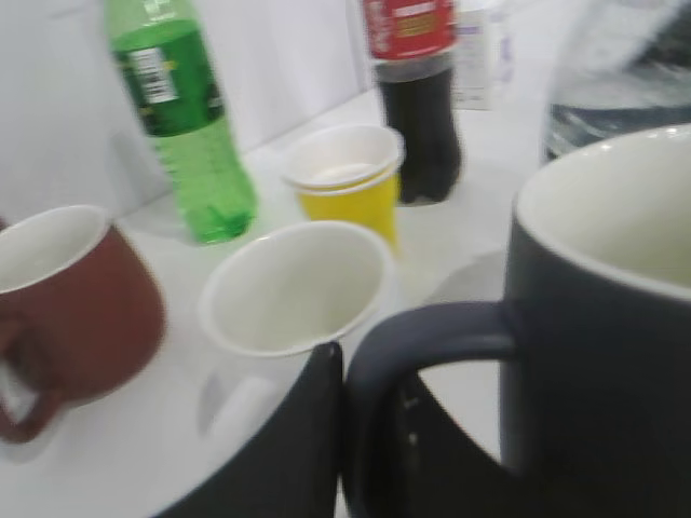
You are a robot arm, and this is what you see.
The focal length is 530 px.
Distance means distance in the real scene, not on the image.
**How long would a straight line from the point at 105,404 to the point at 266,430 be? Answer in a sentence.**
The distance separating the point at 105,404 and the point at 266,430 is roughly 25.7 centimeters.

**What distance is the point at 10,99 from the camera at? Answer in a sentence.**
The z-distance from the camera to the point at 10,99 is 39.5 centimeters.

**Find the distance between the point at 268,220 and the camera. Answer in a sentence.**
In this image, the depth of the point at 268,220 is roughly 42.4 centimeters.

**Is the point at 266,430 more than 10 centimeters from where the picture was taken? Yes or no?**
No.

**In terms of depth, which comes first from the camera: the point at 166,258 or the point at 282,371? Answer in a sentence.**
The point at 166,258 and the point at 282,371 differ in depth, and the closer of them is the point at 282,371.

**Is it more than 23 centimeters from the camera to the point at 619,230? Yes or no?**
No.

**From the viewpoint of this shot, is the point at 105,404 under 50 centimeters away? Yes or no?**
Yes.

